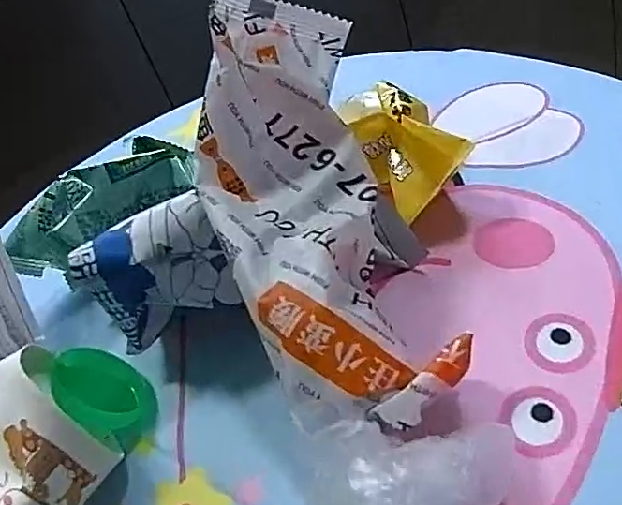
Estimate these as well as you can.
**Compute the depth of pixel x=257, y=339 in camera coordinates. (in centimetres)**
~20.6 cm

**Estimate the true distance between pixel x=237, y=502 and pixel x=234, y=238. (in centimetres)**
~7.7 cm

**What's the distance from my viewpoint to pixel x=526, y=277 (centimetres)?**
~18.3 cm

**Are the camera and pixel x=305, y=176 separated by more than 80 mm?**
Yes

